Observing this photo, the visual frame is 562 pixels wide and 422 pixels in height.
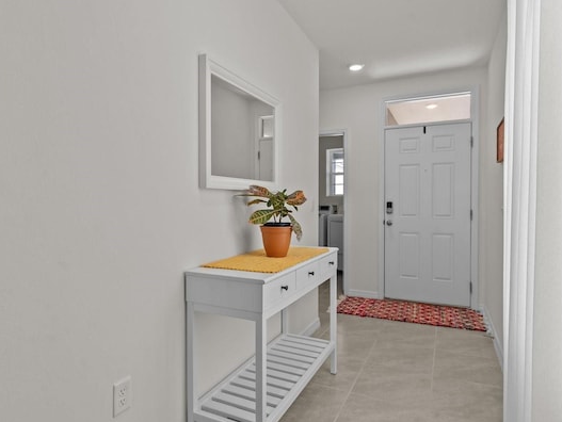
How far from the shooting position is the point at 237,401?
1.84 metres

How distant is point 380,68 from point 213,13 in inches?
98.1

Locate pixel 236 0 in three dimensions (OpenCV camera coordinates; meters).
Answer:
(-0.26, -1.21, 2.18)

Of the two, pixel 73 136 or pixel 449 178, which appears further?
pixel 449 178

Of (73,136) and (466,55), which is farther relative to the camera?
(466,55)

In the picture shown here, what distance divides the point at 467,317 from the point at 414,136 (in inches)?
77.2

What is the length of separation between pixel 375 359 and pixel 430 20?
2.62 metres

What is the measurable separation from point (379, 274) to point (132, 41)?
3.75m

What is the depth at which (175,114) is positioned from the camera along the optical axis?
5.55ft

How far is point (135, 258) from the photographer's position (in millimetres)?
1485

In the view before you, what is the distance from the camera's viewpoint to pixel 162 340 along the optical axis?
5.37 feet

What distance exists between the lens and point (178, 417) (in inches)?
68.1

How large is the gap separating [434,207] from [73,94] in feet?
12.7

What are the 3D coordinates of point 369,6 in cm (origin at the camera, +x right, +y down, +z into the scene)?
(64, -148, 276)

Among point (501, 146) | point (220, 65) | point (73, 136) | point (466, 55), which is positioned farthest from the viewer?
point (466, 55)

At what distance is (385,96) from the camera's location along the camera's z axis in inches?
172

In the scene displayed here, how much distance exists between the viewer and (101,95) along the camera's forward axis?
1.32 meters

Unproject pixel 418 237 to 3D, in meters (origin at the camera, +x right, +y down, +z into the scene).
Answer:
(1.55, 0.29, 4.33)

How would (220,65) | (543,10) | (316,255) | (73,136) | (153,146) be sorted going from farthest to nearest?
(316,255) > (220,65) > (153,146) > (73,136) > (543,10)

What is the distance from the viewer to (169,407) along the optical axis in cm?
167

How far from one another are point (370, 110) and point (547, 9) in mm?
3539

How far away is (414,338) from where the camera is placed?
3259 millimetres
